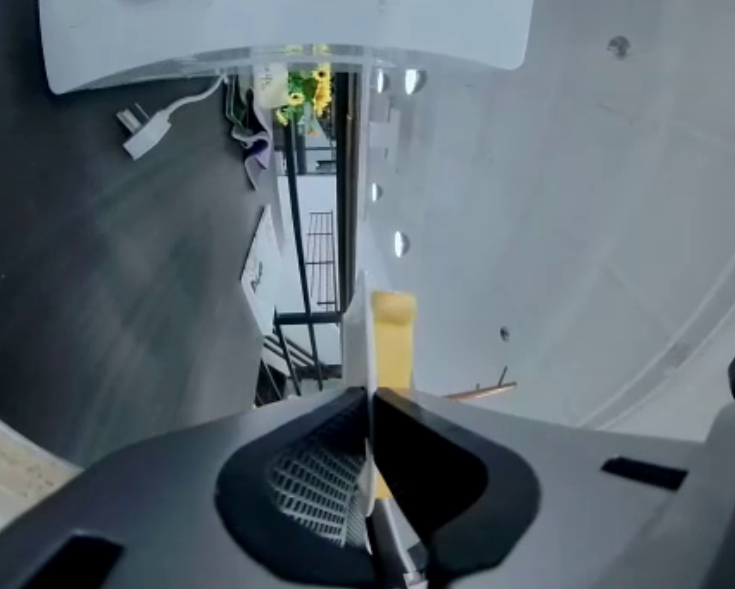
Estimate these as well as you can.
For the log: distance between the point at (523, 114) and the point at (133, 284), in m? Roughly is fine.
The distance is about 4.24 m.
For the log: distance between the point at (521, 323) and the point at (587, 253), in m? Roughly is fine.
The distance is about 1.46 m.
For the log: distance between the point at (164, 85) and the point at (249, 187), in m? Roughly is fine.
The distance is about 0.32 m.
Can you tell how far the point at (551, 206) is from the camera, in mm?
Estimated at 2728 mm.
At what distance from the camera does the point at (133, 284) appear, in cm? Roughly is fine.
That's 18 cm.
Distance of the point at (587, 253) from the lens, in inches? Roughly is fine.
It's about 92 in away.
